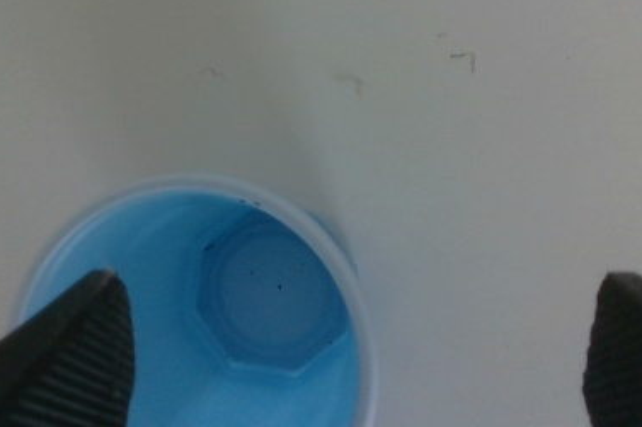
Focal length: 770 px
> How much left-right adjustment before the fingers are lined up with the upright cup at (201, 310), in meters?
left 0.042 meters
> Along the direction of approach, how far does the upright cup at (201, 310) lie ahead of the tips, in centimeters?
9.8 centimeters
